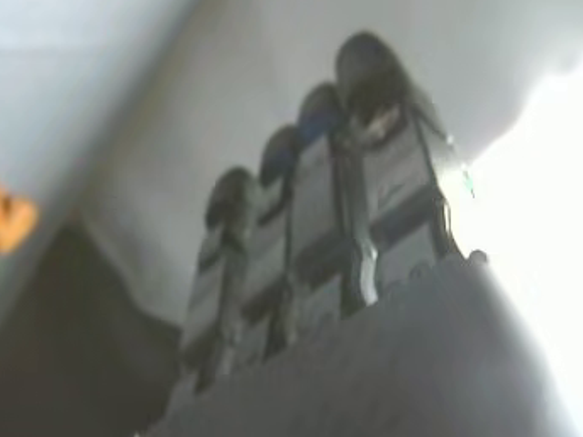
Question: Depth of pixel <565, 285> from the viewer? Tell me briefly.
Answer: Roughly 52.3 cm.

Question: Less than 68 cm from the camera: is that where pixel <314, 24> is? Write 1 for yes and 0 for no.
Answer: 1

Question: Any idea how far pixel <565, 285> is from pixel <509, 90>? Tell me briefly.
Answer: Straight line: 18.8 cm.

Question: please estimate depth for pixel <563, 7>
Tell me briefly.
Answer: Estimated at 44.8 cm.

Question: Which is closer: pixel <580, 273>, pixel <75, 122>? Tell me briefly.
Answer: Pixel <75, 122> is nearer.

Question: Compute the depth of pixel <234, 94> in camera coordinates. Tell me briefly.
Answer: Roughly 51.0 cm.

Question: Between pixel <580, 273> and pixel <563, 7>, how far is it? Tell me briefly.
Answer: 22.8 cm

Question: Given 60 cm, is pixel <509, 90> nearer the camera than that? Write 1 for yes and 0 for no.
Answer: 1

